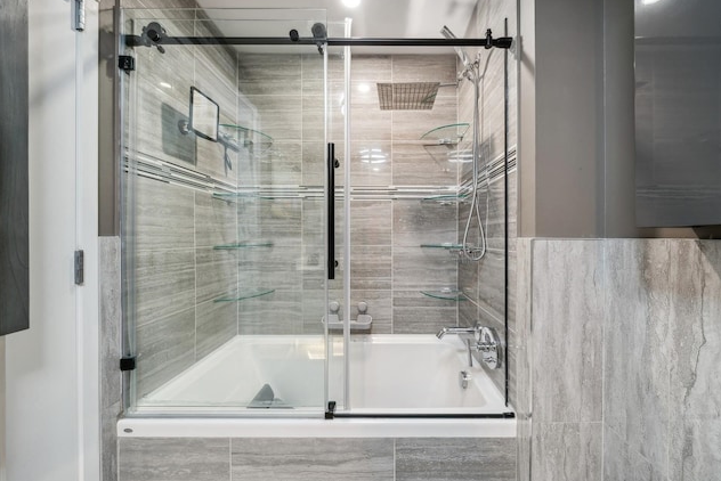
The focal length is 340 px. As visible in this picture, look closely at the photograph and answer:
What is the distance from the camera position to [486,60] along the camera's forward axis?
1653 millimetres

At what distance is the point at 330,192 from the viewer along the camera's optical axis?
1373 millimetres

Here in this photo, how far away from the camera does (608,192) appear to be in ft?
3.73

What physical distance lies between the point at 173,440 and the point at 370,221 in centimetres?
158

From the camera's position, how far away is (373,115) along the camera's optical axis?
233 centimetres

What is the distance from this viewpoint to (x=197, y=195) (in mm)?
1518

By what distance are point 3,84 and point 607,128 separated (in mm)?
1725

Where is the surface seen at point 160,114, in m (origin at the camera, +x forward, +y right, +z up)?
(1.45, -0.85, 0.53)

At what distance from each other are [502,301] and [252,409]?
1116mm

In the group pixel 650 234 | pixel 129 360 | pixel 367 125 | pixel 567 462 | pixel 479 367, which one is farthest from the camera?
pixel 367 125

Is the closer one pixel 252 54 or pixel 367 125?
pixel 252 54

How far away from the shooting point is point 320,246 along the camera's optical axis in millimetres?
1417

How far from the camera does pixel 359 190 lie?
7.63ft

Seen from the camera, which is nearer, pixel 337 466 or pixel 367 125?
pixel 337 466

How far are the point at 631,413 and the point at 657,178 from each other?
0.72m

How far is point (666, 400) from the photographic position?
0.88 metres

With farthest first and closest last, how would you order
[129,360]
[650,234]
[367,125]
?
[367,125]
[129,360]
[650,234]

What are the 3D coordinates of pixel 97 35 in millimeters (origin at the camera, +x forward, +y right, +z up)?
(1273, -976, 760)

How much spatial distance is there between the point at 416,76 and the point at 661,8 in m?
1.80

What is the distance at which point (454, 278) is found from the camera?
2318mm

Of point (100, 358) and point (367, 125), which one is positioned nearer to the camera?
point (100, 358)

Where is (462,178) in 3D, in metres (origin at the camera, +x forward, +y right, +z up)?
(2.19, 0.66, 0.40)

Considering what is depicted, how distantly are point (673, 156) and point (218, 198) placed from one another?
59.5 inches
